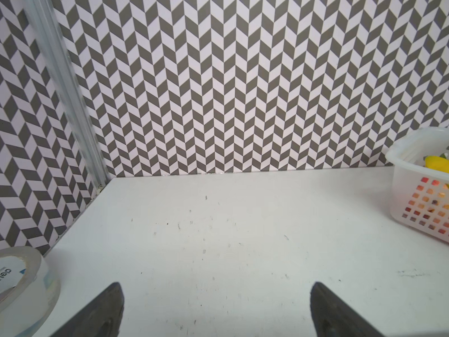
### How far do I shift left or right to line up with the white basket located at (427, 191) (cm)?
right by 30.2 centimeters

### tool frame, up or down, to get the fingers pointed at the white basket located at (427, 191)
down

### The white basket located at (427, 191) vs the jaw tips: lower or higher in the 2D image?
higher

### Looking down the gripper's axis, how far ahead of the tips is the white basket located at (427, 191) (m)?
roughly 0.167 meters

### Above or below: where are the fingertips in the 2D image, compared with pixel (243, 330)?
above

